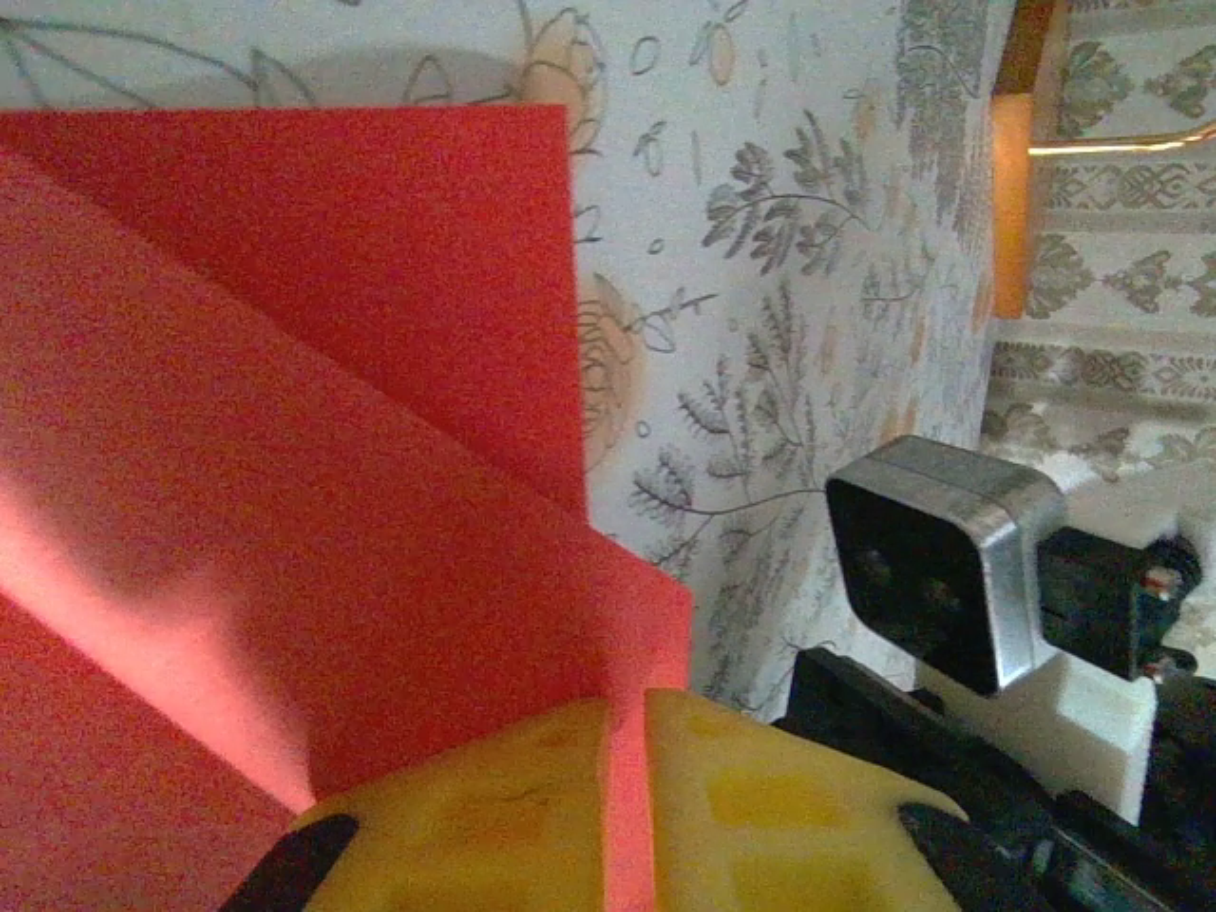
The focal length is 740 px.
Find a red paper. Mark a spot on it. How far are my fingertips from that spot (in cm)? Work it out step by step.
Where the fingertips would meet: pixel (628, 728), depth ≈ 9.4 cm
Red paper: pixel (293, 565), depth ≈ 6.6 cm
Forward = object depth - fingertip depth = 6.6 - 9.4 = -2.8 cm
Right of the fingertips ≈ -3.0 cm
Down from the fingertips ≈ -2.5 cm
Straight-line distance = √(forward² + right² + down²) = √((-2.8)² + (-3.0)² + (-2.5)²) = 4.8 cm
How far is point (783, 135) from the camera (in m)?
0.155
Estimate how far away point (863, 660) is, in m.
0.339
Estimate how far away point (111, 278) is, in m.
0.053
